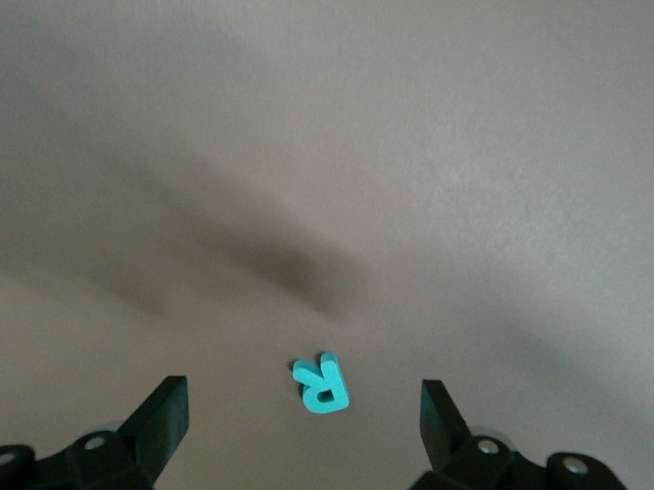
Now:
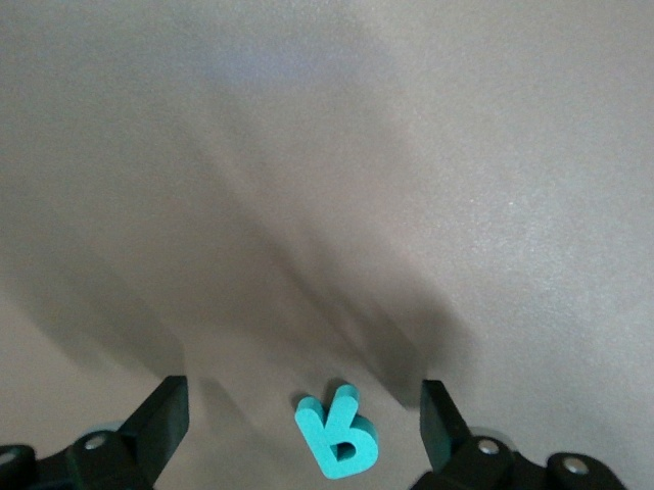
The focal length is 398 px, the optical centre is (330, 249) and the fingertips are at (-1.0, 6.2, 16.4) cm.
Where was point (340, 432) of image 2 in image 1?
[323, 383]
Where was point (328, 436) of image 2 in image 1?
[313, 386]
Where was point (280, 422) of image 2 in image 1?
[274, 379]
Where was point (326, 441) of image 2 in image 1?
[311, 389]
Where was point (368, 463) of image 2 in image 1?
[344, 404]
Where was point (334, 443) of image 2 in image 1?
[318, 391]
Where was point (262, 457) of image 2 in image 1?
[260, 404]
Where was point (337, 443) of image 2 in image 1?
[320, 391]
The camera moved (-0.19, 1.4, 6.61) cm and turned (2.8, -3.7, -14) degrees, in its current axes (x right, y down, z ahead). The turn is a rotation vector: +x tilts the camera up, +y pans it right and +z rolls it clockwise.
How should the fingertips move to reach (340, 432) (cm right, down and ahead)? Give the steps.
Same point in image 1: (323, 383)
Lens distortion: small
With the camera's turn undone = (323, 383) rotated by (-2.8, 3.7, 14) degrees = (313, 402)
Parallax in y = 402 − 432 = -30 px
Pixels from centre = 402 − 249 = 153 px
Depth = (focal length × move down − pixels from centre × move ahead) / parallax = (398 × 1.4 − 153 × 6.61) / (-30) = (557.2 − 1011.33) / (-30) = -454.13 / (-30) = 15.1 cm
Right of the camera = (x − centre x) × depth / focal length = (340 − 330) × 15.1 / 398 = 0.4 cm
Down from the camera = (y − centre y) × depth / focal length = (432 − 249) × 15.1 / 398 = 6.9 cm
From the fingertips = (right, down, depth) − fingertips = (0.4, 6.9, 15.1) − (-1.0, 6.2, 16.4) = (1.4, 0.7, -1.3) cm
Would the fingertips close on that exact spot? yes
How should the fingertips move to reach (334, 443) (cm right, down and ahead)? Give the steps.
Same point in image 1: (318, 391)
Lens distortion: small
With the camera's turn undone = (318, 391) rotated by (-2.8, 3.7, 14) degrees = (307, 409)
Parallax in y = 409 − 443 = -34 px
Pixels from centre = 409 − 249 = 160 px
Depth = (focal length × move down − pixels from centre × move ahead) / parallax = (398 × 1.4 − 160 × 6.61) / (-34) = (557.2 − 1057.6) / (-34) = -500.4 / (-34) = 14.7 cm
Right of the camera = (x − centre x) × depth / focal length = (334 − 330) × 14.7 / 398 = 0.1 cm
Down from the camera = (y − centre y) × depth / focal length = (443 − 249) × 14.7 / 398 = 7.2 cm
From the fingertips = (right, down, depth) − fingertips = (0.1, 7.2, 14.7) − (-1.0, 6.2, 16.4) = (1.1, 1.0, -1.7) cm
Would the fingertips close on that exact spot? yes
